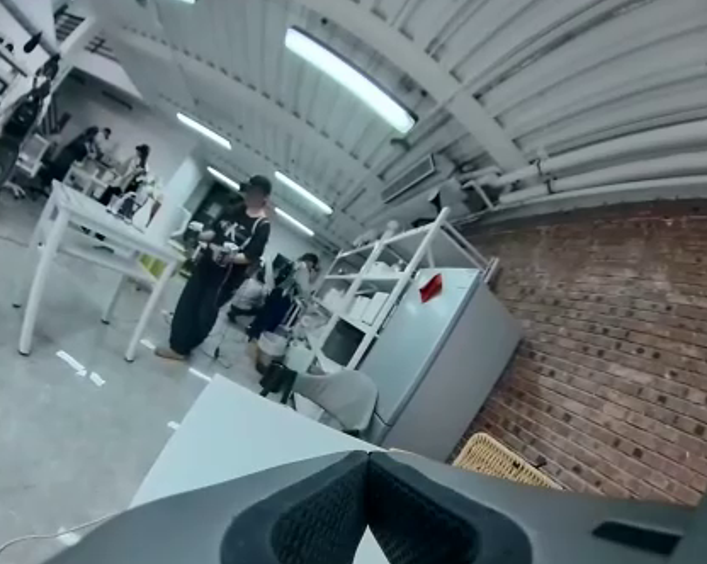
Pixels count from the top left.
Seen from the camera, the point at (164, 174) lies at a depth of 449.3 cm.
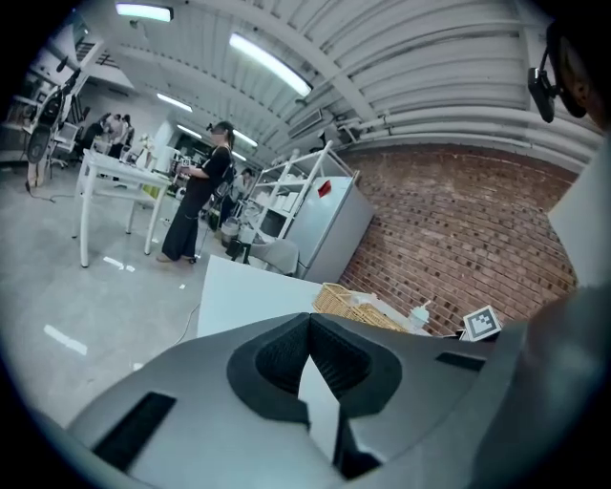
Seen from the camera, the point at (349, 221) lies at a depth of 130.5 cm.
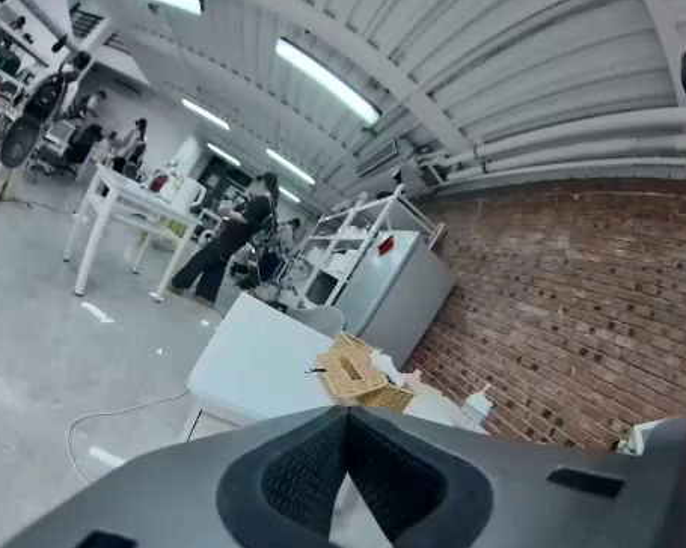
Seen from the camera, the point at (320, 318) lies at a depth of 163.0 cm.
